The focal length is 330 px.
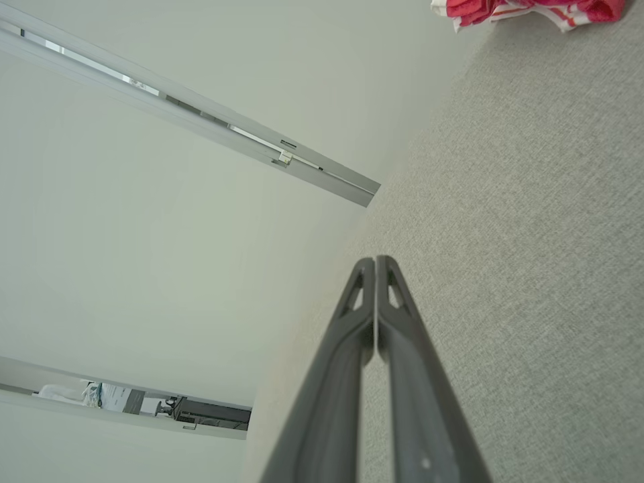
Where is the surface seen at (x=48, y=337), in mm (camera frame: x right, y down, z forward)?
(-858, 302, 1126)

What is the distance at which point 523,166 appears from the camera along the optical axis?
0.199m

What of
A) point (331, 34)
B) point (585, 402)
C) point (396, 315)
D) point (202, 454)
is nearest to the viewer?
point (396, 315)

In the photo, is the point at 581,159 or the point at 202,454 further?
the point at 202,454

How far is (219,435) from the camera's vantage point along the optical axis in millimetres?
1080

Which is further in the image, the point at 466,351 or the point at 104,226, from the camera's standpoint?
the point at 104,226

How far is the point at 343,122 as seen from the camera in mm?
727

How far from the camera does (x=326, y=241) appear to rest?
0.913m

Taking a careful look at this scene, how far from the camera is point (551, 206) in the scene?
0.170 metres

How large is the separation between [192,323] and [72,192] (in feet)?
1.606

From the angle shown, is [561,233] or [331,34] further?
[331,34]

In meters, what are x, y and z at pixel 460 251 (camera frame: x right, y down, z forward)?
(0.099, 0.008, 0.228)

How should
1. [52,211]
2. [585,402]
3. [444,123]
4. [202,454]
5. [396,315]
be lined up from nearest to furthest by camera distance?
1. [396,315]
2. [585,402]
3. [444,123]
4. [52,211]
5. [202,454]

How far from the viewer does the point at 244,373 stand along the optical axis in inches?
49.23

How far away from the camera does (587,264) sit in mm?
142

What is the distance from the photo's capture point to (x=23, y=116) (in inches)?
29.24

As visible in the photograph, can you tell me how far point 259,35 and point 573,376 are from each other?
715mm

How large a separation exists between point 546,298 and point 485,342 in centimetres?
4.4

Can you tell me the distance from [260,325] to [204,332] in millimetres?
184

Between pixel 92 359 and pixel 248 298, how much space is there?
61.4 cm

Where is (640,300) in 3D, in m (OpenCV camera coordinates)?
(0.130, 0.025, 0.118)

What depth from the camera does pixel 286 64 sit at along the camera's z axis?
0.666 m

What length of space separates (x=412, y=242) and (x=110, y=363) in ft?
4.211
